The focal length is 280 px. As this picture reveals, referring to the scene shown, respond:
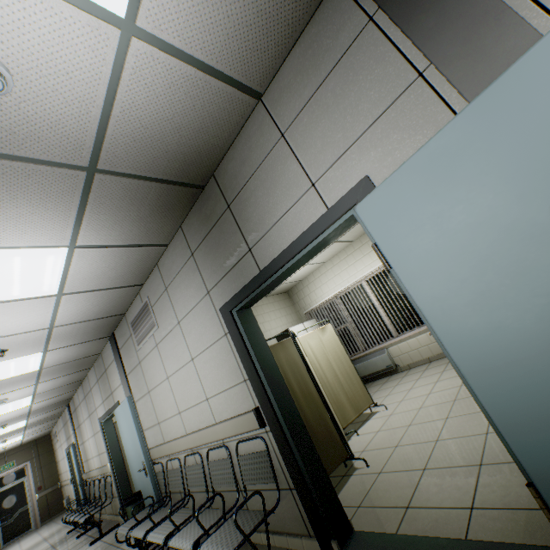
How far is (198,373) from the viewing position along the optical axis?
3256 mm

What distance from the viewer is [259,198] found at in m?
2.30

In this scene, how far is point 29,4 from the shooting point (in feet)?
4.00

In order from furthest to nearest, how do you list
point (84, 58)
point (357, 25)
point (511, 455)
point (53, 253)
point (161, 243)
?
point (161, 243) > point (53, 253) > point (357, 25) > point (84, 58) > point (511, 455)

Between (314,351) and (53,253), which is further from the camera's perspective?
(314,351)

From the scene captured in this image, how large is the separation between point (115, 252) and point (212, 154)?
62.4 inches

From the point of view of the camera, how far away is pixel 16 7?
121 centimetres

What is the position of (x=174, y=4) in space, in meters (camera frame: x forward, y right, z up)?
(1.44, -0.53, 1.41)

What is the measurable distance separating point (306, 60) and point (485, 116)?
1264 mm

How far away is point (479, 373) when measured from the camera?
1.31 metres

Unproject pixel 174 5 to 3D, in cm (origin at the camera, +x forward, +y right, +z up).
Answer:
(144, -52, 141)

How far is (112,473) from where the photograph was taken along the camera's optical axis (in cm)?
625

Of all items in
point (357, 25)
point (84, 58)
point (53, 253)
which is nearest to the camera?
point (84, 58)

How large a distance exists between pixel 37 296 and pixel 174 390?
1973 mm

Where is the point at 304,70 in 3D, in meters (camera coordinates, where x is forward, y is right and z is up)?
(1.89, 0.20, 1.41)

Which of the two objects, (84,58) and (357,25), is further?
(357,25)

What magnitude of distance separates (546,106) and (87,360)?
7408mm

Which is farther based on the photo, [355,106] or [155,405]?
[155,405]

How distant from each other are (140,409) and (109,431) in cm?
267

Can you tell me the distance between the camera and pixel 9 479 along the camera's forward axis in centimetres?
1136

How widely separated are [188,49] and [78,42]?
566 millimetres

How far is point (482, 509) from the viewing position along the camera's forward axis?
73.6 inches

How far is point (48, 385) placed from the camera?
6.20m
